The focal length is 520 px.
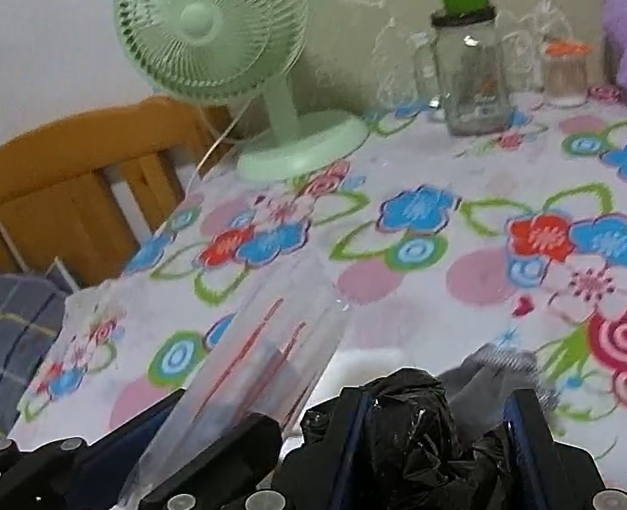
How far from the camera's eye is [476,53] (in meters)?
0.51

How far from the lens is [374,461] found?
0.346 ft

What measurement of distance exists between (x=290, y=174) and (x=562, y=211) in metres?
0.33

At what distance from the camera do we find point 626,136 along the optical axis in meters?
0.46

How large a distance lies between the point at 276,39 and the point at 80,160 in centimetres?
56.2

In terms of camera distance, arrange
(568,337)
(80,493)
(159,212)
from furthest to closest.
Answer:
(159,212), (568,337), (80,493)

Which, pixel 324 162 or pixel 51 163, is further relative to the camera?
pixel 51 163

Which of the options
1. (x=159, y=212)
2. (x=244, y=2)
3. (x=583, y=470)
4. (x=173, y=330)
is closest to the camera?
(x=583, y=470)

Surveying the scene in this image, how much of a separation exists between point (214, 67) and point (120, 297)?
250 millimetres

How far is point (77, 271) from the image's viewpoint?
1076 millimetres

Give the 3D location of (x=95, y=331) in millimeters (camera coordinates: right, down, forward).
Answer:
(-214, 70, 470)

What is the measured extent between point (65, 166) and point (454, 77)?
2.431 feet

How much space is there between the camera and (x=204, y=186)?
0.68m

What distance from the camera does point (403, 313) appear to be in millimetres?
353

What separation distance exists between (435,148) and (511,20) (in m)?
0.22

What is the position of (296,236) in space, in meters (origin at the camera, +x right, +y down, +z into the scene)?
(-0.016, -0.017, 0.490)

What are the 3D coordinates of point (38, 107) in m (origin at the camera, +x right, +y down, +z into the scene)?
(-0.551, -0.282, 0.892)

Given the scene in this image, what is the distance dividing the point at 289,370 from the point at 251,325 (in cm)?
1.9

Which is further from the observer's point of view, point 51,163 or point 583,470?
point 51,163

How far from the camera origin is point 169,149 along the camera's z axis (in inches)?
33.74

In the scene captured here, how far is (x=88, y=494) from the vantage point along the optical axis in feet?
0.42

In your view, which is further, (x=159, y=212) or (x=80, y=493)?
(x=159, y=212)

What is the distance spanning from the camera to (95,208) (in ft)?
3.15
